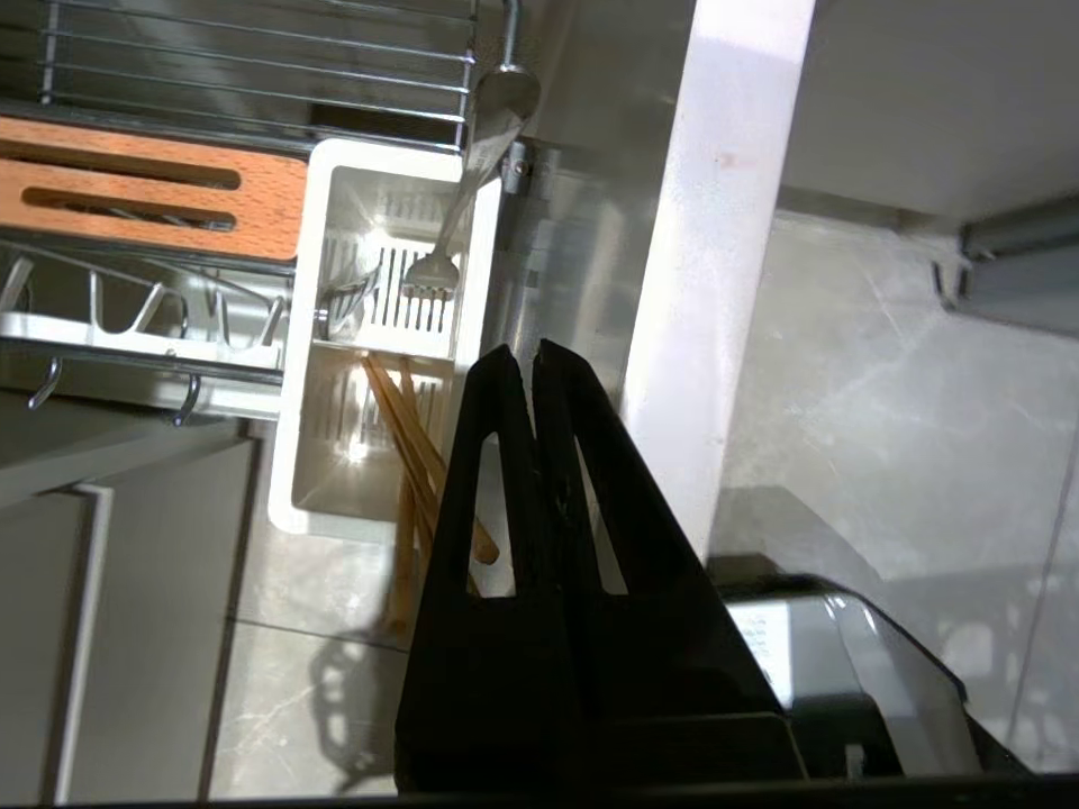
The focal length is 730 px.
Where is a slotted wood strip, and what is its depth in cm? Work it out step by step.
Pixel: (85, 190)
Opposite edges: (16, 228), (29, 120)
Apparent size = √((29 − 16)² + (228 − 120)²) = 109 px
Physical size ≈ 4.8 cm
Distance = focal length × physical size ÷ apparent size = 730 × 4.8 ÷ 109 = 32.1 cm
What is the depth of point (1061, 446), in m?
0.88
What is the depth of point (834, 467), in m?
0.88
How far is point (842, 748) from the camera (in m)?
0.65
